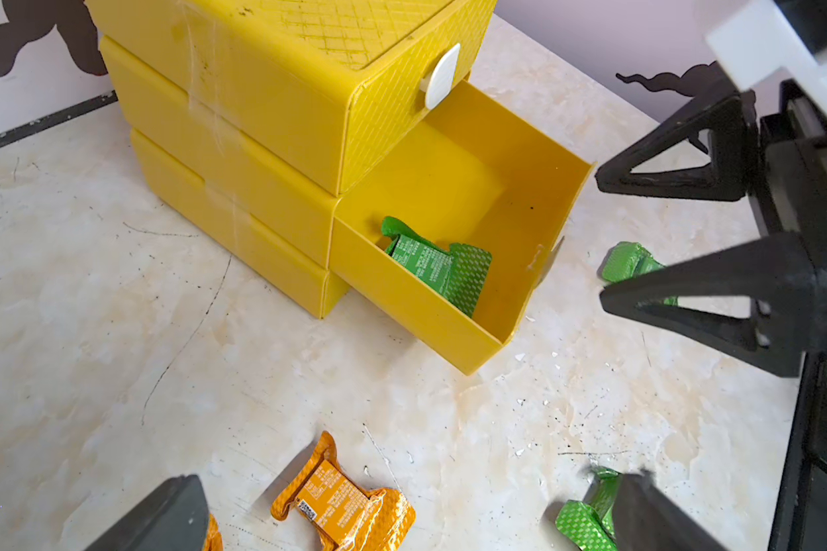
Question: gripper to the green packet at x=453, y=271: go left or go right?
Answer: right

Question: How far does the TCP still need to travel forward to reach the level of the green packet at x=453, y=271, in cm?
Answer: 21.5

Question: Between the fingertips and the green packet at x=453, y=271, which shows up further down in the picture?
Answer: the fingertips

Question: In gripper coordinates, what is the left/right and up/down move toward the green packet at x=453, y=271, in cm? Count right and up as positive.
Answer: [3.9, -6.8]

